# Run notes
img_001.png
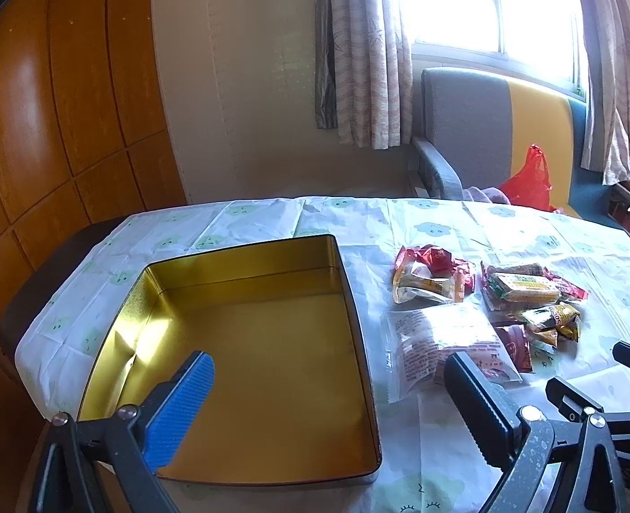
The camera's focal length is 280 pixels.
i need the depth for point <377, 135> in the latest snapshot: Around 1.02m
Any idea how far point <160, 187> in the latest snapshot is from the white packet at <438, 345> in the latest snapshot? Around 1.74m
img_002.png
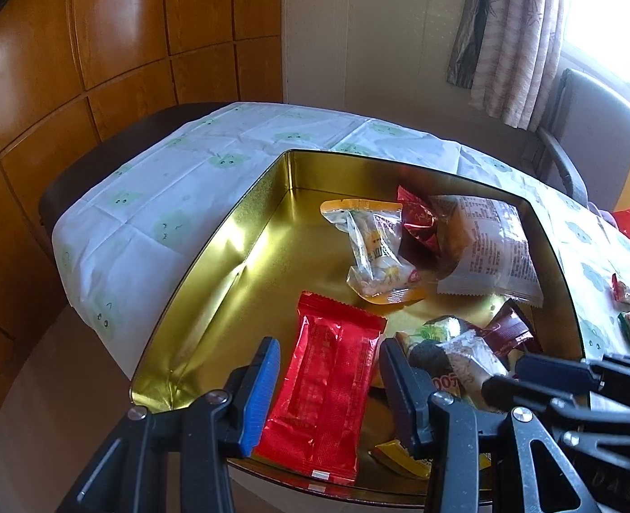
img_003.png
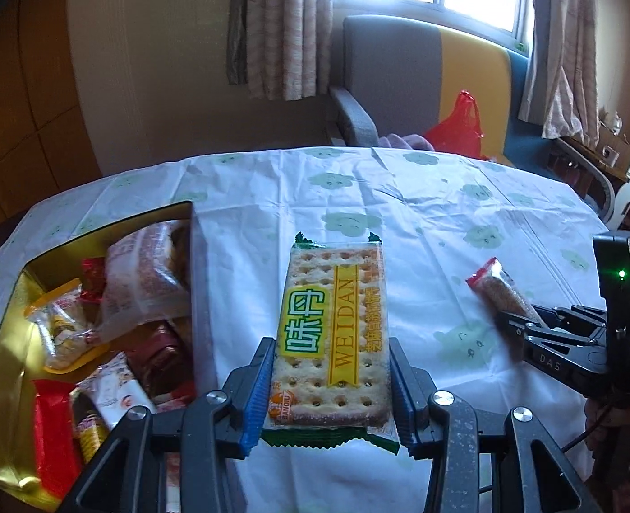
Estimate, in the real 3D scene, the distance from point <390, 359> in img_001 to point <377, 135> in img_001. Around 0.99m
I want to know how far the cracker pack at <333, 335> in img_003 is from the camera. Around 0.11m
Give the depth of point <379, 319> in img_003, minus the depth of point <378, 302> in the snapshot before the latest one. -0.09m
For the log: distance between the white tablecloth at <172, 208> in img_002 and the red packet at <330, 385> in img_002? Around 0.28m
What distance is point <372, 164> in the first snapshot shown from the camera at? Around 1.39m
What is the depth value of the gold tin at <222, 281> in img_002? Around 0.22m
